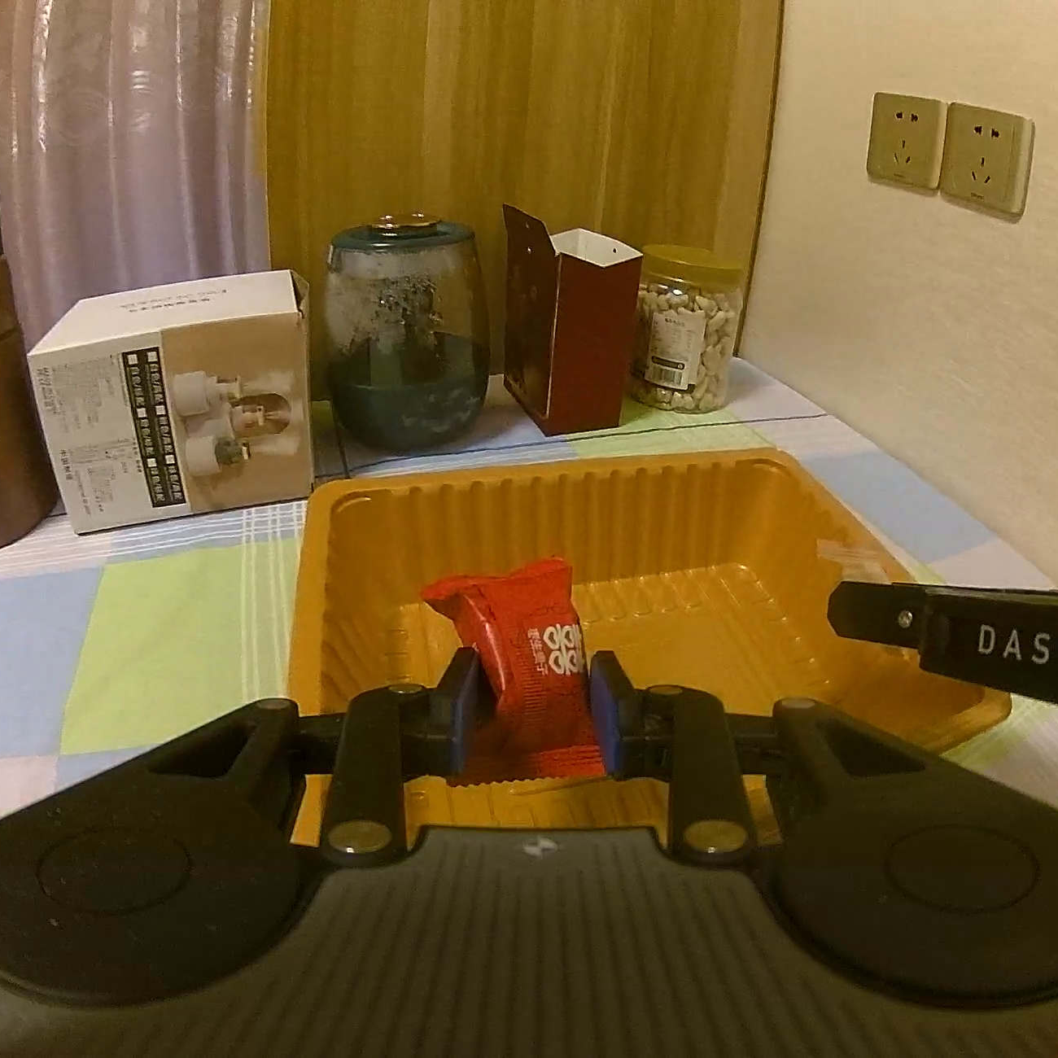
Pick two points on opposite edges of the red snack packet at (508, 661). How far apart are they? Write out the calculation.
Physical size ≈ 5.3 cm
Edge pixels: (495, 576), (528, 778)
Size in the image = √((528 - 495)² + (778 - 576)²) = 205 px
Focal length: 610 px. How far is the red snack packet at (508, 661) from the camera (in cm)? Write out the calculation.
Depth = focal length · physical size / size in the image = 610 · 5.3 / 205 = 15.8 cm
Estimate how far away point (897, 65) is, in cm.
36.2
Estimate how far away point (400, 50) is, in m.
0.37
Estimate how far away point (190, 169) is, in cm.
92.9
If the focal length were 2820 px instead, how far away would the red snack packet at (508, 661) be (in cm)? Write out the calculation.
Depth = focal length · physical size / size in the image = 2820 · 5.3 / 205 = 72.9 cm
